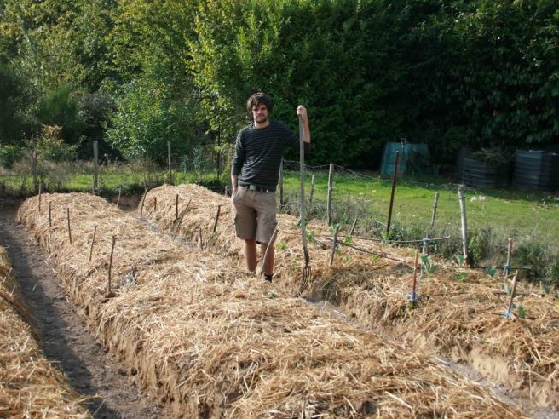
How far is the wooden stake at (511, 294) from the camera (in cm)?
475.8
